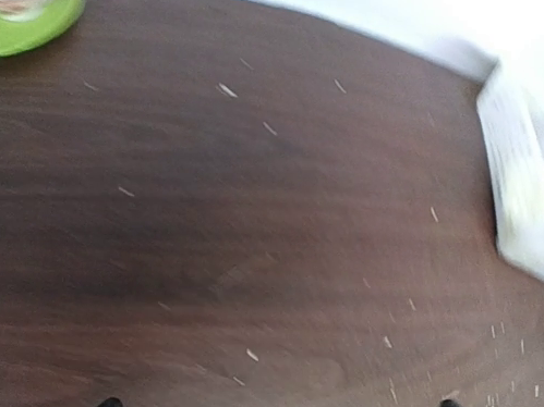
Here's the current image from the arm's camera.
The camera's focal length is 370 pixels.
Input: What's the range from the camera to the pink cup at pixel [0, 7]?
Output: 24 cm
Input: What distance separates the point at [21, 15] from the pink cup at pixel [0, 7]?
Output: 3 cm
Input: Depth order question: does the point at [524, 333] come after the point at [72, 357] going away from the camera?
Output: Yes
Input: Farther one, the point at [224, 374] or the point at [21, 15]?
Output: The point at [21, 15]
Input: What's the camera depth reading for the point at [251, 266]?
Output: 27 cm
